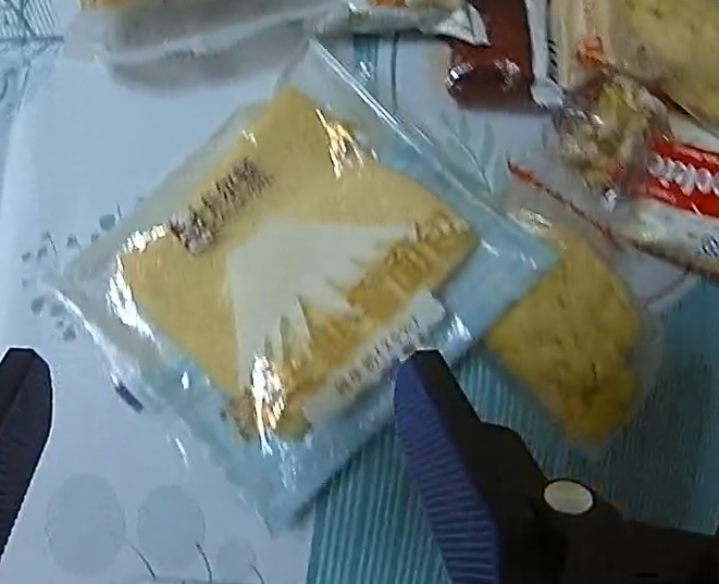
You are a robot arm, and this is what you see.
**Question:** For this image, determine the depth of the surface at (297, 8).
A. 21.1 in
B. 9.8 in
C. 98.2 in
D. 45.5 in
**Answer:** B

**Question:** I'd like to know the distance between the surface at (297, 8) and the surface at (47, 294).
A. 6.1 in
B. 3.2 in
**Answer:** A

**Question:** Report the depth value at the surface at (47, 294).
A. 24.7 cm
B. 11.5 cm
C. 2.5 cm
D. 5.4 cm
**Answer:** A

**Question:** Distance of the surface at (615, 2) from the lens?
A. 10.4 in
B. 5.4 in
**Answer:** A

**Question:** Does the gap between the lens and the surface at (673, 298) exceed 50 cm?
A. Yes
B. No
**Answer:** B

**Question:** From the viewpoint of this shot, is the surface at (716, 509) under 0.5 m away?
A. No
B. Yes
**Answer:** B

